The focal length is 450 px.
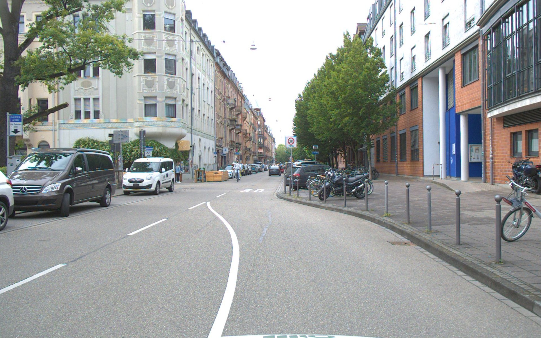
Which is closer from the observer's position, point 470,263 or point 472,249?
point 470,263

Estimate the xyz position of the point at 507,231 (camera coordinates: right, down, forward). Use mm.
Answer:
(4050, 1077, 7934)

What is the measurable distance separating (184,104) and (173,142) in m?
3.88

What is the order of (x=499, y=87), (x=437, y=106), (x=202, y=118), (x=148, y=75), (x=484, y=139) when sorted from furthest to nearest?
(x=202, y=118)
(x=148, y=75)
(x=437, y=106)
(x=484, y=139)
(x=499, y=87)

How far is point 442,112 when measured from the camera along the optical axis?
2915 centimetres

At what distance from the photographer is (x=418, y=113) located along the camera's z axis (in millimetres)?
33745

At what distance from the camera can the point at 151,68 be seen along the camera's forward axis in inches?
1785

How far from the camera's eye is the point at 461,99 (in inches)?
988

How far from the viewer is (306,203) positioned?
1803 cm

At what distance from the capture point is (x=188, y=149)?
41.7 m

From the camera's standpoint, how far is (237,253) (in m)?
8.22

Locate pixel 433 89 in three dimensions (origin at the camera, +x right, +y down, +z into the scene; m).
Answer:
(11.42, -5.26, 32.69)

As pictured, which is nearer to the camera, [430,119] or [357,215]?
[357,215]

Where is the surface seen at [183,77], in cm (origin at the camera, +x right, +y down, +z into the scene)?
(-855, -792, 4268)

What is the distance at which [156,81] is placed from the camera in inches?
1563

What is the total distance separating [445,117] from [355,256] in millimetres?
23793

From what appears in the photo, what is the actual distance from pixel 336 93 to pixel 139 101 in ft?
57.6

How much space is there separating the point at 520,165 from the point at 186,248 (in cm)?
1413

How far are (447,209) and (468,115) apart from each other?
46.1 feet

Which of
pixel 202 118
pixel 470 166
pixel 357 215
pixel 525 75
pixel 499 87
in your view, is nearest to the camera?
pixel 357 215

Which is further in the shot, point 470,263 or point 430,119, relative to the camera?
point 430,119

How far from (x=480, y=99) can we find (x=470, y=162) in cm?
534

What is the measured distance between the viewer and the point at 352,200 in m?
17.5
